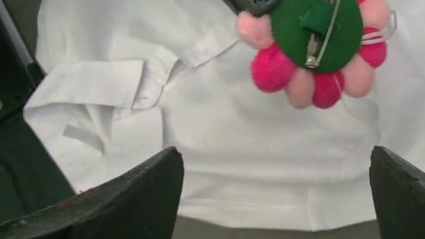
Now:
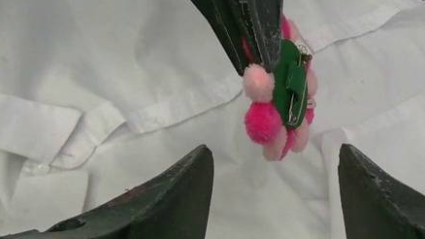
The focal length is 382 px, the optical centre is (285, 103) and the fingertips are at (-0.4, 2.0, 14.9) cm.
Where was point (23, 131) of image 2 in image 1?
[104, 86]
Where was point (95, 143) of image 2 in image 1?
[161, 83]
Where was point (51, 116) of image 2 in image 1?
[122, 69]
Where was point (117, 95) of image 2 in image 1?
[170, 38]
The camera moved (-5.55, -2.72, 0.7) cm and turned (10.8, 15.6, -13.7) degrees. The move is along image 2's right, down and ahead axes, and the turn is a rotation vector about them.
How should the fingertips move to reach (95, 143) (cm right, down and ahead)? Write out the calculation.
In image 1: (161, 83)
Lens distortion: small
With the camera's turn undone = (161, 83) rotated by (-10.8, -15.6, 13.7) degrees = (33, 111)
Shift in x = 33 − 95 = -62 px
Pixels from centre = 33 − 285 = -252 px
Depth = (focal length × move right − pixels from centre × move ahead) ÷ shift = (382 × (-5.55) − (-252) × 0.7) ÷ (-62) = (-2120.1 − (-176.4)) ÷ (-62) = -1943.7 ÷ (-62) = 31.4 cm
Right of the camera = (x − centre x) × depth ÷ focal length = (95 − 285) × 31.4 ÷ 382 = -15.6 cm
Down from the camera = (y − centre y) × depth ÷ focal length = (143 − 103) × 31.4 ÷ 382 = 3.3 cm
Offset = (right, down, depth) − fingertips = (-15.6, 3.3, 31.4) − (-0.4, 2.0, 14.9) = (-15.2, 1.3, 16.5) cm
Would closing now pinch that exact spot? no
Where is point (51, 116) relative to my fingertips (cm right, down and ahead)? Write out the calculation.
In image 1: (122, 69)
Lens distortion: small
With the camera's turn undone = (122, 69) rotated by (-10.8, -15.6, 13.7) degrees = (-11, 84)
Shift in x = -11 − 51 = -62 px
Pixels from centre = -11 − 285 = -296 px
Depth = (focal length × move right − pixels from centre × move ahead) ÷ shift = (382 × (-5.55) − (-296) × 0.7) ÷ (-62) = (-2120.1 − (-207.2)) ÷ (-62) = -1912.9 ÷ (-62) = 30.9 cm
Right of the camera ≈ -19.2 cm
Down from the camera ≈ 1.0 cm
Offset = (right, down, depth) − fingertips = (-19.2, 1.0, 30.9) − (-0.4, 2.0, 14.9) = (-18.8, -1.0, 16.0) cm
Would closing now pinch that exact spot? no
